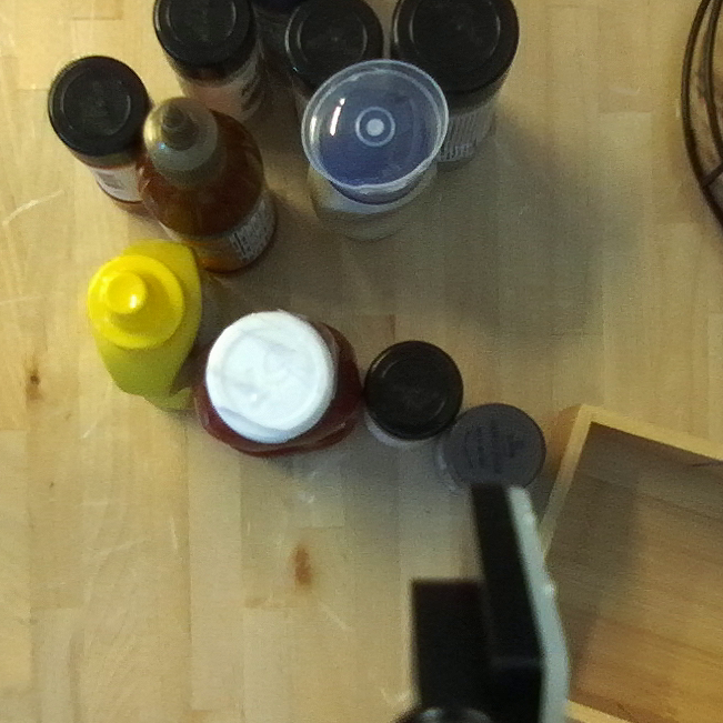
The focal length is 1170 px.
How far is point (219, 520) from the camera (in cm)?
62.5
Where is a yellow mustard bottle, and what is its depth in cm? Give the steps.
Location: (148, 283)
Endpoints: (134, 394), (152, 241)
Size in pixels = √((152 - 134)² + (394 - 241)²) = 154 px
True size ≈ 6.9 cm
Depth = focal length · true size / size in pixels = 1170 · 6.9 / 154 = 52.4 cm
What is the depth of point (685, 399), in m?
0.629
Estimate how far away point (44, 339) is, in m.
0.622
